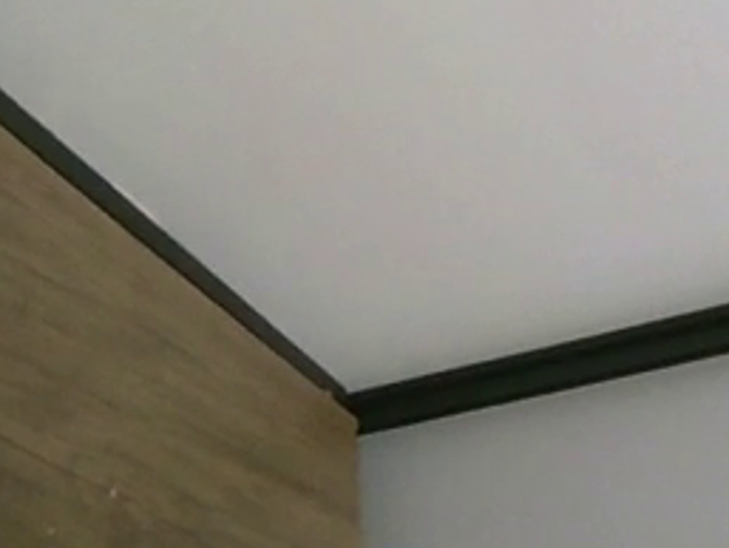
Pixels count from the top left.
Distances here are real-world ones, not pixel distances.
The spot at (253, 529) lies at a distance from the spot at (171, 444) of about 101 mm.
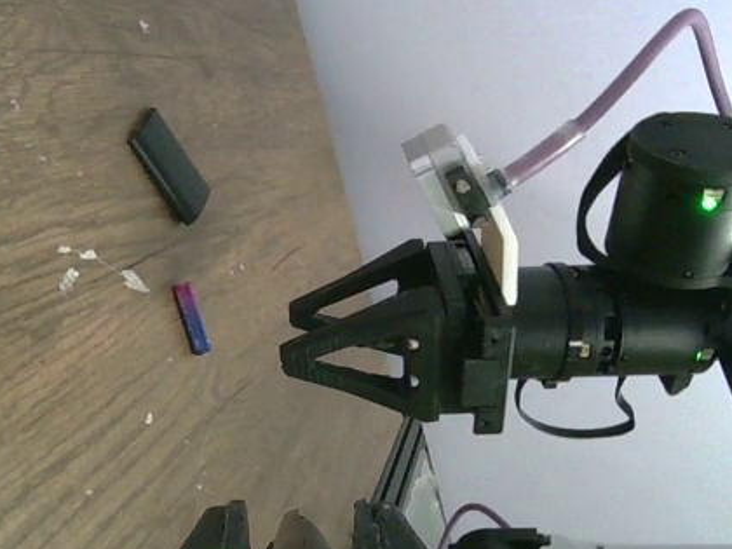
The spot at (377, 312) lies at a distance from the spot at (286, 250) of about 253 mm.
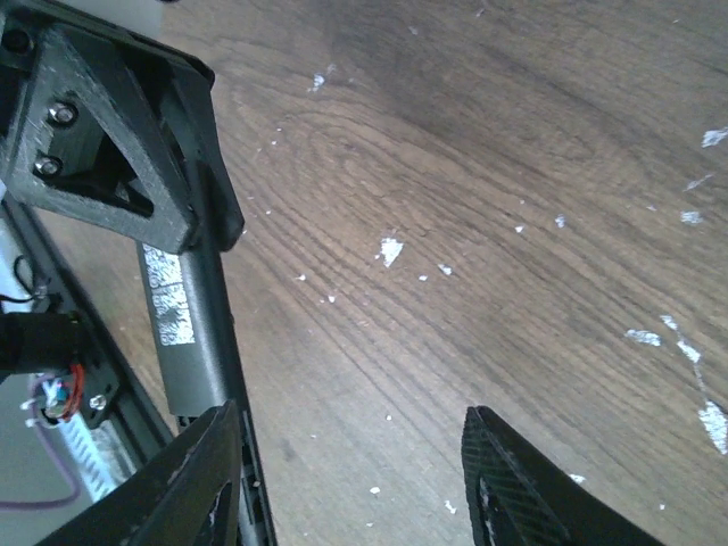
The spot at (406, 446) lies at a distance from the spot at (672, 257) of about 192 mm.
